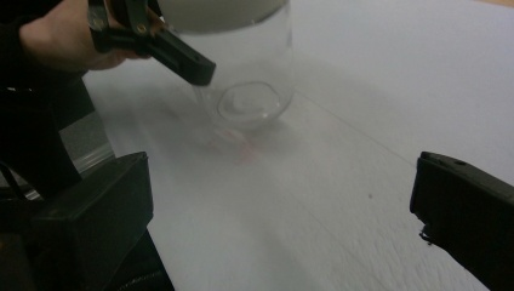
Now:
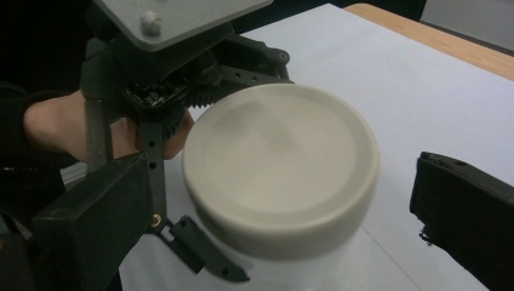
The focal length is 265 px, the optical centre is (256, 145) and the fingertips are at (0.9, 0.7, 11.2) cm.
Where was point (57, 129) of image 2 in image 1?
[51, 33]
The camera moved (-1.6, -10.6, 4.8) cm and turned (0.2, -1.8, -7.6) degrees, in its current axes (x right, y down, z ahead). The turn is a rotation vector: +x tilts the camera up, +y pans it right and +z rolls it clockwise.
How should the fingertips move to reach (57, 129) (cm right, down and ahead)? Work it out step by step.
Same point in image 1: (51, 33)
Lens distortion: small
Without the rotation = (51, 33) rotated by (-0.2, 1.8, 7.6) degrees = (80, 12)
Disparity in y = 12 − 129 = -117 px
Pixels from centre = 12 − 145 = -133 px
Depth = (focal length × move down − pixels from centre × move ahead) ÷ disparity = (265 × (-10.6) − (-133) × 4.8) ÷ (-117) = (-2809 − (-638.4)) ÷ (-117) = -2170.6 ÷ (-117) = 18.6 cm
Right of the camera ≈ -14.2 cm
Down from the camera ≈ -1.1 cm
Offset = (right, down, depth) − fingertips = (-14.2, -1.1, 18.6) − (0.9, 0.7, 11.2) = (-15.1, -1.8, 7.4) cm
Between the fingers? no
